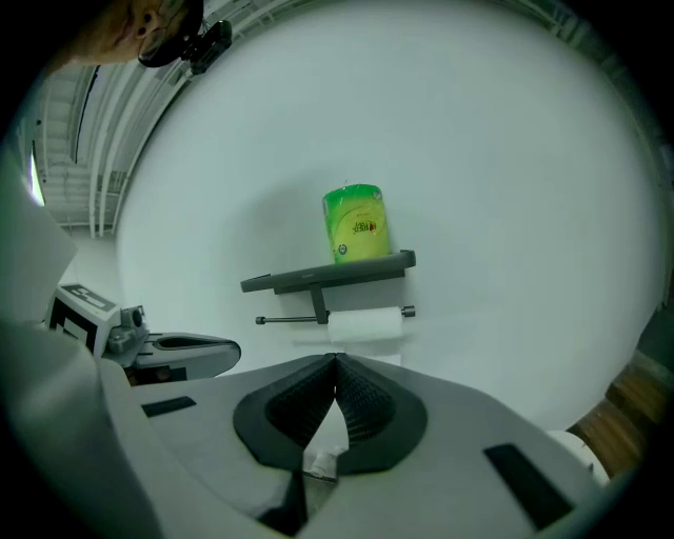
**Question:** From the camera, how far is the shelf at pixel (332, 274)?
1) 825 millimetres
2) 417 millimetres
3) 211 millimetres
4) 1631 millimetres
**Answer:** 3

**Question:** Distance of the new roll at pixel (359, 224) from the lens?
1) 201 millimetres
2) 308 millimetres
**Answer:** 1

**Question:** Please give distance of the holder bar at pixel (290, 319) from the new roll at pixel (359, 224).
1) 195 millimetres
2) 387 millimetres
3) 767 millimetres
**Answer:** 1

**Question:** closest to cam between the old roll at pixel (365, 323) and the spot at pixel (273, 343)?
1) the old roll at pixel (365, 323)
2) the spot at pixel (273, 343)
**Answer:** 1

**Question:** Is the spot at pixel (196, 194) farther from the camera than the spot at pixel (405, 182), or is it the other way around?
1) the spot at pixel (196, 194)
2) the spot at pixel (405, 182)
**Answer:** 1

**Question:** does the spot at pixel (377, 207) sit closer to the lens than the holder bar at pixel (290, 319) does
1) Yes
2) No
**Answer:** 1

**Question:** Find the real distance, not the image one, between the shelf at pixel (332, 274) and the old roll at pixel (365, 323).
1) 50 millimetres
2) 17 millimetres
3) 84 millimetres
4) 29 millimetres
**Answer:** 3

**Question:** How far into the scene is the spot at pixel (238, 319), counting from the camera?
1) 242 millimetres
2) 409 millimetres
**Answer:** 2

